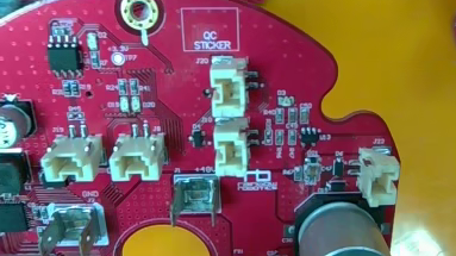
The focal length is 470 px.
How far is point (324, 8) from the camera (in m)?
0.134
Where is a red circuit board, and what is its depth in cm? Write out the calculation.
Location: (288, 80)
Endpoints: (25, 186), (356, 186)
Apparent size = 356 - 25 = 331 px
Physical size ~ 6.8 cm
Depth = focal length * physical size / apparent size = 470 * 6.8 / 331 = 9.7 cm
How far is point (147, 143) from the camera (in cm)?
9.1
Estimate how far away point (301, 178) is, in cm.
9.8
